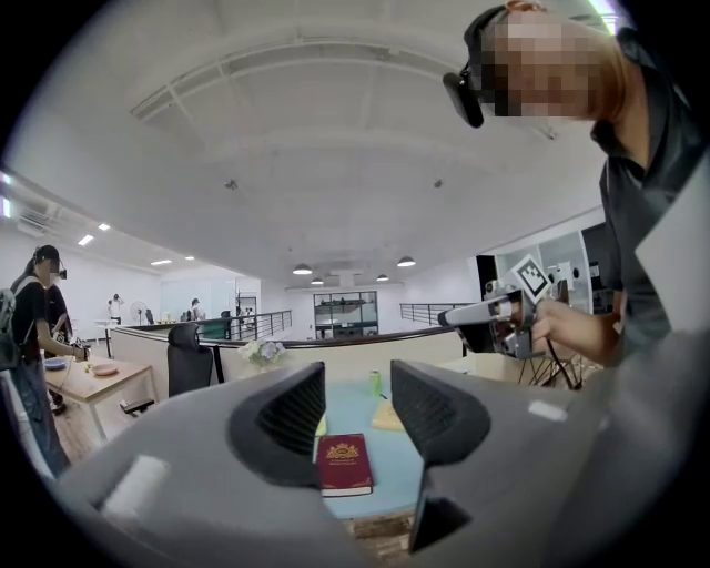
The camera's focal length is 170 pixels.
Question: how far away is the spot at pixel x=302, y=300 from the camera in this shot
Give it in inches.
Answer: It's 303.0 in away.

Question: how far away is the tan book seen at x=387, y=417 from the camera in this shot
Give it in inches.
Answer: It's 21.4 in away.

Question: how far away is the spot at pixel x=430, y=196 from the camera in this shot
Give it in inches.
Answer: It's 130.3 in away.

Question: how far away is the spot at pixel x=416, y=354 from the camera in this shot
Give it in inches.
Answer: It's 41.7 in away.

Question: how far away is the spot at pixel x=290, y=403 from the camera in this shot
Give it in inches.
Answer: It's 2.8 in away.

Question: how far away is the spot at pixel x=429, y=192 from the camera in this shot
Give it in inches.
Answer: It's 125.2 in away.

